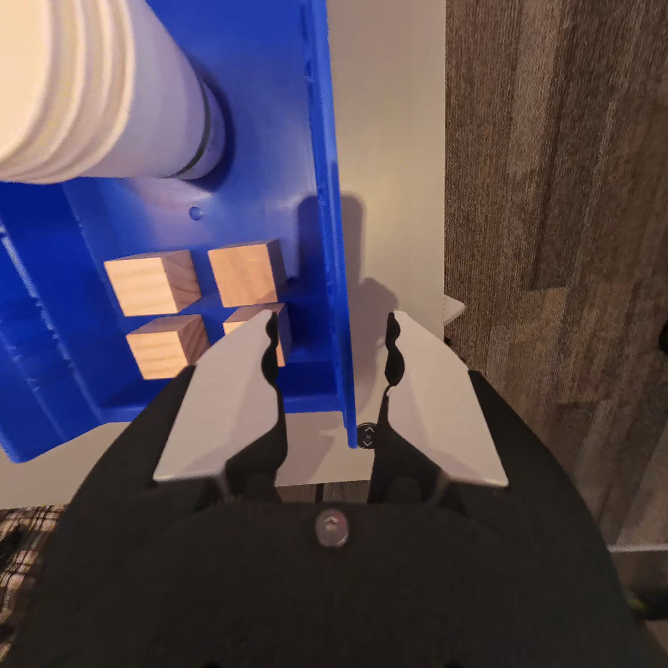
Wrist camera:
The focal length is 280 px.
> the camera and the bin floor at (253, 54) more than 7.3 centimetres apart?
Yep
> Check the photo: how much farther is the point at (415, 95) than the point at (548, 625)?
13.8 centimetres
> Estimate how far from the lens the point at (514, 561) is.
4.6 centimetres
